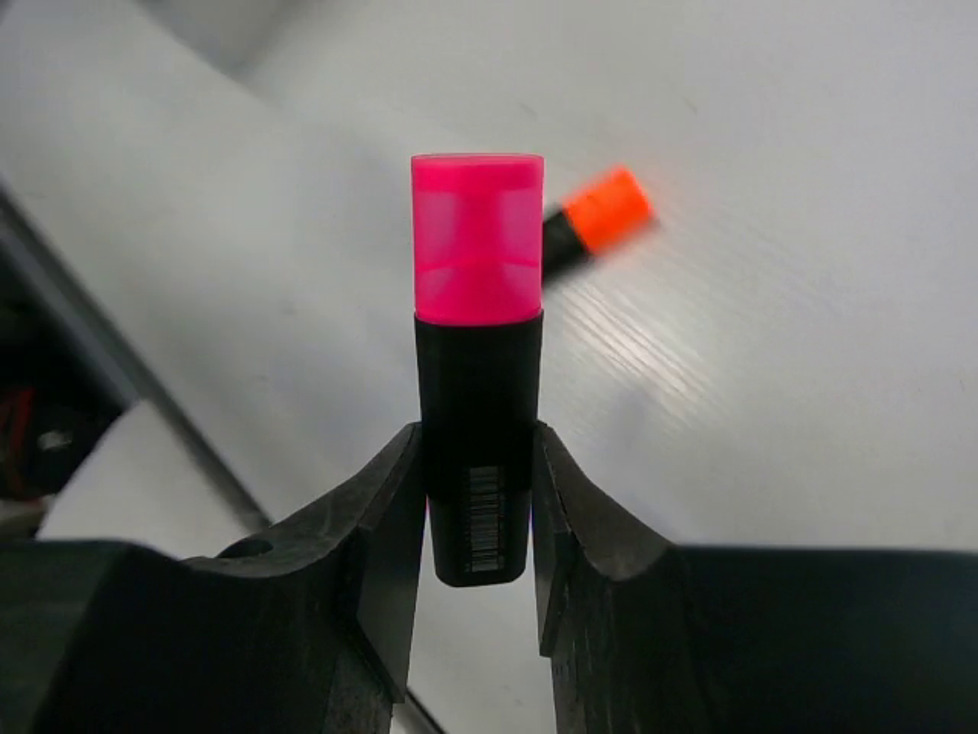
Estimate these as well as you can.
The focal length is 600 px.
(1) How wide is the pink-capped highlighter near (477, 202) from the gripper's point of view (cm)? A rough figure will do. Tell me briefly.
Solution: I'd say 3cm.
